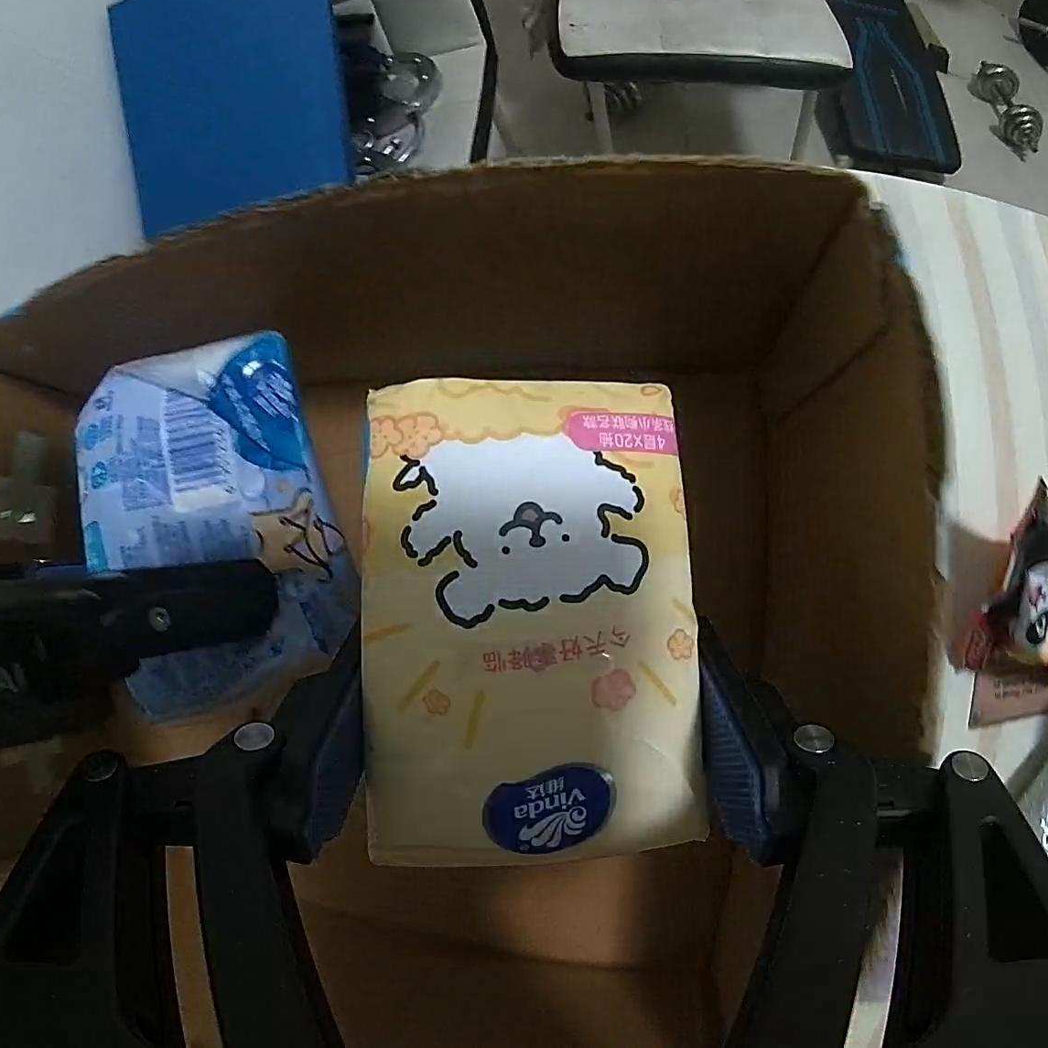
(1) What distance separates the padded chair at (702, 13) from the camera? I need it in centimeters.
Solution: Roughly 56.0 centimeters from the viewpoint.
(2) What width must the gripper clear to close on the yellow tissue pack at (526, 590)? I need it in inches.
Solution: Approximately 2.2 inches.
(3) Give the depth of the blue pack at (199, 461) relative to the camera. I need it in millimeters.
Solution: Around 119 millimeters.
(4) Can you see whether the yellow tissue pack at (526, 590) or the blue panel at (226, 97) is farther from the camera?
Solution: The blue panel is farther.
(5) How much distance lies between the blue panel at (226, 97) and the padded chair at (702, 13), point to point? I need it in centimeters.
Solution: They're about 63.7 centimeters apart.
